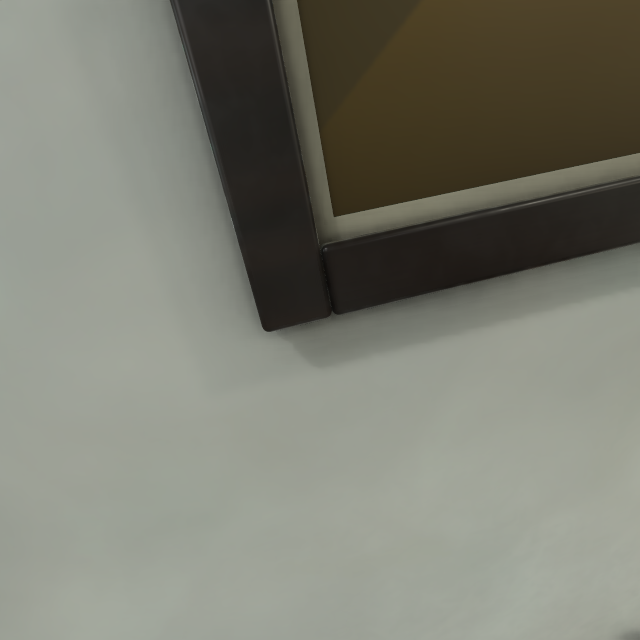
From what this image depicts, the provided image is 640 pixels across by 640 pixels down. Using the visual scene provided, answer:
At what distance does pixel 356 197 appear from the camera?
197 millimetres

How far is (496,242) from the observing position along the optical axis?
0.669ft

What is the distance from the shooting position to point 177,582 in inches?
11.60

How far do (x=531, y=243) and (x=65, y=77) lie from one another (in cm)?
30.9

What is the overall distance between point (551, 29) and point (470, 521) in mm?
447

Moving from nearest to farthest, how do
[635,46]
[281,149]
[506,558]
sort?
1. [281,149]
2. [635,46]
3. [506,558]

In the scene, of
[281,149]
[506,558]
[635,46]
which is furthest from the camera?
[506,558]

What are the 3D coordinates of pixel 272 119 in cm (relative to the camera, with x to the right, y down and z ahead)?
(-2.6, -11.0, 16.0)

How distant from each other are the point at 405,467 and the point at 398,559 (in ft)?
0.445

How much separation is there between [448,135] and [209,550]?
412 millimetres

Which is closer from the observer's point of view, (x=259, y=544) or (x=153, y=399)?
(x=153, y=399)

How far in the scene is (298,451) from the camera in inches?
10.59

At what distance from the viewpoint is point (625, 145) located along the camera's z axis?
21.6 centimetres

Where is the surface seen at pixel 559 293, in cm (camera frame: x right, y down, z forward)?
(21.5, -2.4, 26.2)

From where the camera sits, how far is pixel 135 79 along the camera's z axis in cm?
16.9

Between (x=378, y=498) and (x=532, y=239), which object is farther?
(x=378, y=498)

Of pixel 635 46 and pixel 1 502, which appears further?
pixel 1 502

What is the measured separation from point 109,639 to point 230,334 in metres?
0.364

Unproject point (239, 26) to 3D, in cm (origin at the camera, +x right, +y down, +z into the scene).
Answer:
(-4.0, -14.7, 14.6)

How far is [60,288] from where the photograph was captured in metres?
0.196

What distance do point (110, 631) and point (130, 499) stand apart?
17.7 cm

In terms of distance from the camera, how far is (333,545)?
1.032 ft

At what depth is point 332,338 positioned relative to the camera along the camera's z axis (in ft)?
0.785
